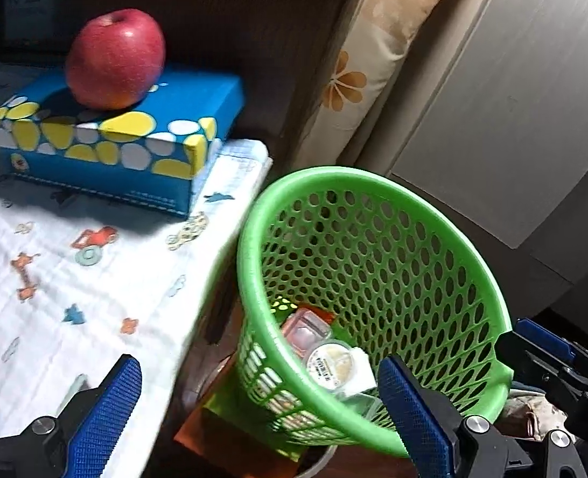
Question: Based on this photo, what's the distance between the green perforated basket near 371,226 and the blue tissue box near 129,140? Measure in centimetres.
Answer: That's roughly 26.5 cm.

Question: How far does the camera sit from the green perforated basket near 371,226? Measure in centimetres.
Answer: Estimated at 37.0 cm.

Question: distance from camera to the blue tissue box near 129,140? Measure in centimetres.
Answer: 21.6 cm.

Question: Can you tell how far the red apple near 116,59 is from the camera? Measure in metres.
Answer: Around 0.190 m.

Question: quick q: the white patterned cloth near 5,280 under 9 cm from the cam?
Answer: no

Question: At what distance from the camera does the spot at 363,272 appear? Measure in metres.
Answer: Approximately 0.410 m.

